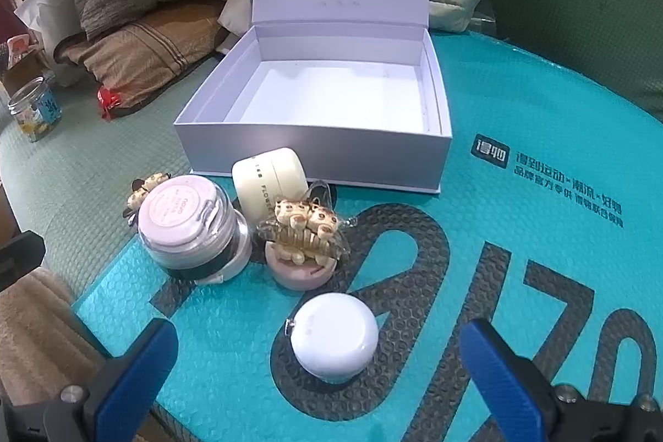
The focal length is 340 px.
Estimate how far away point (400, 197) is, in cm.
26.5
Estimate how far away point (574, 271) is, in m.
0.21
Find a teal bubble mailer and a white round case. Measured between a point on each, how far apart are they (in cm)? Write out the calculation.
Teal bubble mailer: at (570, 282), depth ≈ 20.8 cm
White round case: at (336, 342), depth ≈ 17.3 cm
Offset in the image plane ≈ 18.8 cm
Depth offset = 20.8 - 17.3 = 3.5 cm
Total distance = sqrt(offset in the image plane^2 + depth offset^2) = sqrt(18.8^2 + 3.5^2) = 19.1 cm
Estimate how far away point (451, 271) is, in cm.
22.5
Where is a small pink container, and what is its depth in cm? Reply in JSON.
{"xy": [299, 275], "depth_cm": 21.1}
